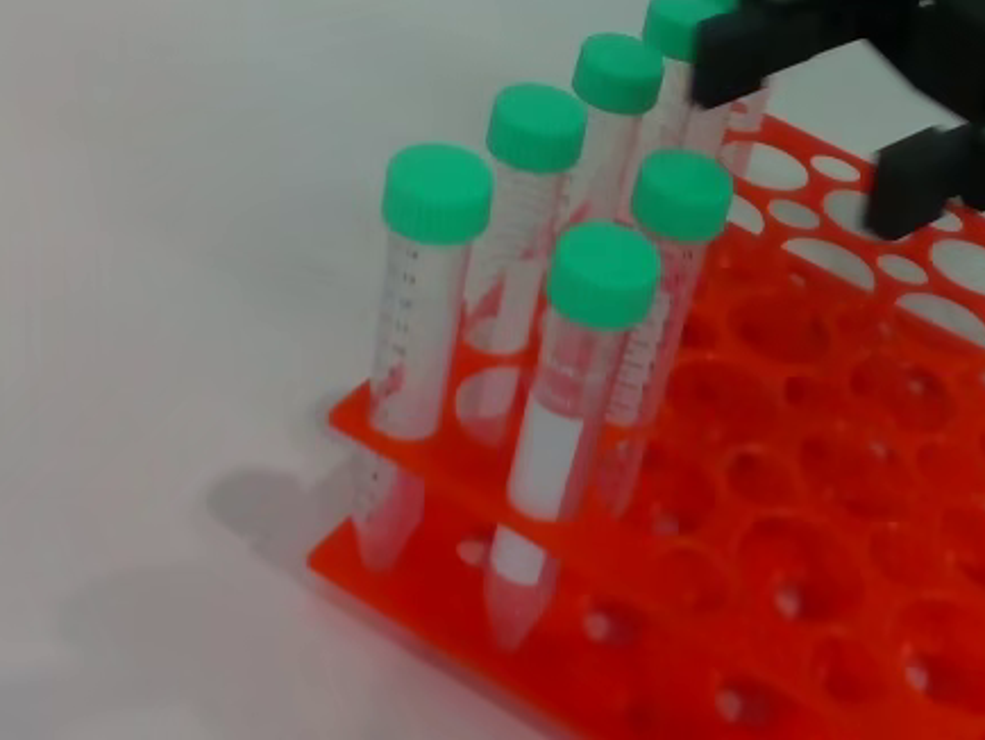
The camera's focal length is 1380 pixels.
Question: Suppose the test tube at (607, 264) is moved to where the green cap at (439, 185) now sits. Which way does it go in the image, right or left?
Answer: Left

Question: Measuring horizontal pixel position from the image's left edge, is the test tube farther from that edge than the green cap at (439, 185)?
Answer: Yes

